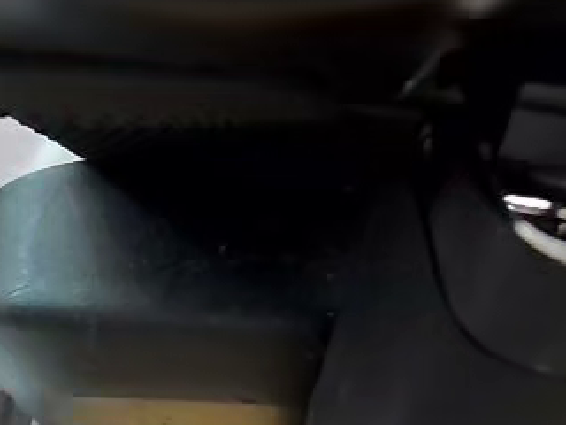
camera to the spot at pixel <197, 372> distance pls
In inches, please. It's about 3.1 inches away.
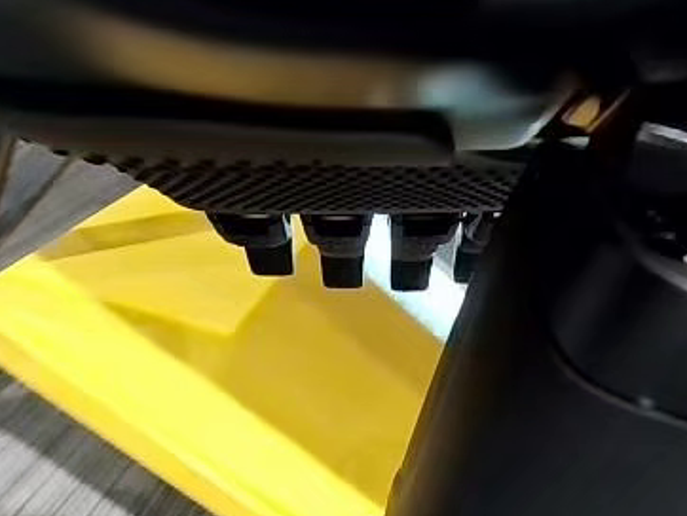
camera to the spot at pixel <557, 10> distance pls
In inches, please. It's about 1.9 inches away.
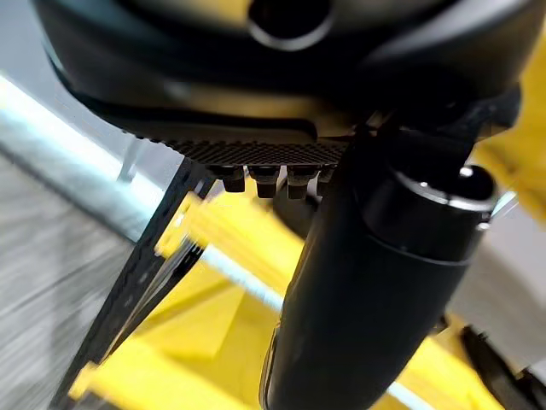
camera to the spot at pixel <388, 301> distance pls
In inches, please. It's about 2.7 inches away.
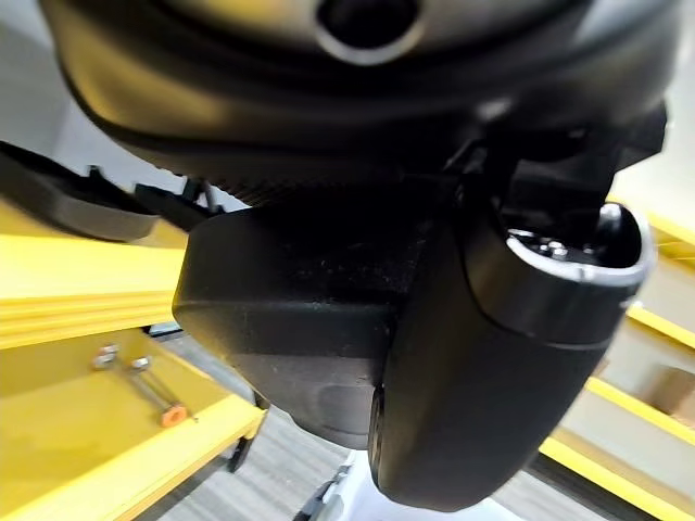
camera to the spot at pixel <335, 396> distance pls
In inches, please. It's about 4.2 inches away.
